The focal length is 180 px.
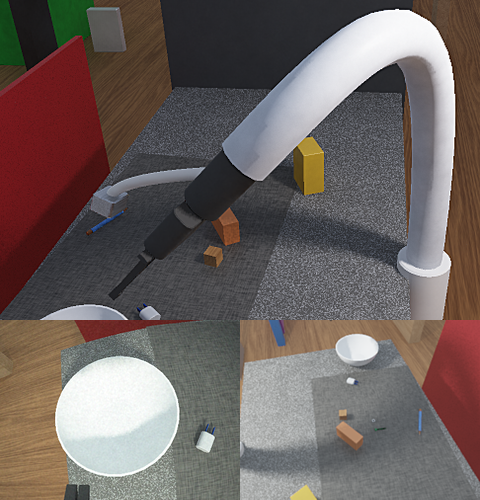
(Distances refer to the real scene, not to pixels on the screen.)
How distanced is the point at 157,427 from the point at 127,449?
0.059 metres

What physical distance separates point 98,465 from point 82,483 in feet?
0.209

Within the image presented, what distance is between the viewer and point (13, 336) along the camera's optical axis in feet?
4.491

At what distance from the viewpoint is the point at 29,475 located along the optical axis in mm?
923

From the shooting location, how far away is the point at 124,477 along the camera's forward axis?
27.8cm

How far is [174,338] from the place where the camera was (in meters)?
0.350

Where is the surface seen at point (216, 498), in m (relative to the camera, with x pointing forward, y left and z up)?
(0.243, -0.163, -0.139)

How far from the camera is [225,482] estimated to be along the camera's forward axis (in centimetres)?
24.9

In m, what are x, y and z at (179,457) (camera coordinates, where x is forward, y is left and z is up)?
(0.276, -0.097, -0.074)

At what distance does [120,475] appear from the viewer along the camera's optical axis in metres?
0.217

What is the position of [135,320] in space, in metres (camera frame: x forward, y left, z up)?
(0.695, -0.074, 0.376)

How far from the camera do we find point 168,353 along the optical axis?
0.340 metres

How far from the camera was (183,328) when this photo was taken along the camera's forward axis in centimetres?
35.6

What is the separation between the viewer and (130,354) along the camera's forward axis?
1.155ft
